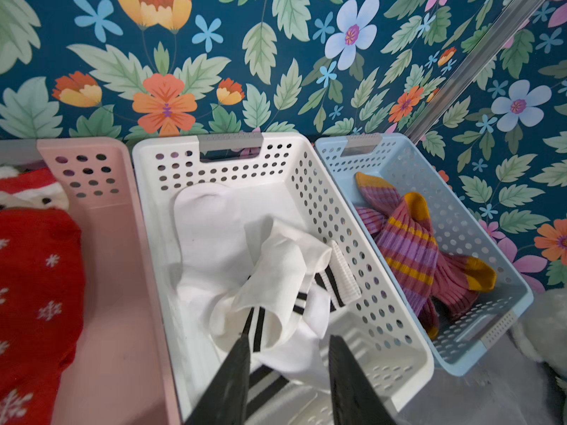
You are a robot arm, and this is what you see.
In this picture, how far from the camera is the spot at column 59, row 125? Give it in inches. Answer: 10.4
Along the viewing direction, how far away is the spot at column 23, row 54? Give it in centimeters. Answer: 21.2
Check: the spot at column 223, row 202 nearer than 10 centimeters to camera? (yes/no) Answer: No.
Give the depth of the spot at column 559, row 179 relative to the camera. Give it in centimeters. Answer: 43.9
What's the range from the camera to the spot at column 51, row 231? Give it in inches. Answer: 9.0
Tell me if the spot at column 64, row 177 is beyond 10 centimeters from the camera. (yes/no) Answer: Yes.
